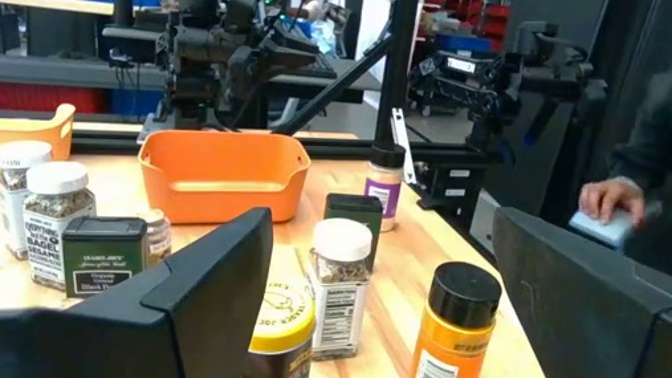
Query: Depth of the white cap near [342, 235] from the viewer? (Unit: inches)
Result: about 12.6 in
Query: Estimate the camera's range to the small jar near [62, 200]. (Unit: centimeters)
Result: about 37.2 cm
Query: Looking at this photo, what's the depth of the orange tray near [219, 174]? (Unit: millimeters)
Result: about 641 mm
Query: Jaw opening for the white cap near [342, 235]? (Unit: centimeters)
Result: about 4.3 cm
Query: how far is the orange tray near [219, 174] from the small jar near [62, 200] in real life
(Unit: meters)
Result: about 0.277 m
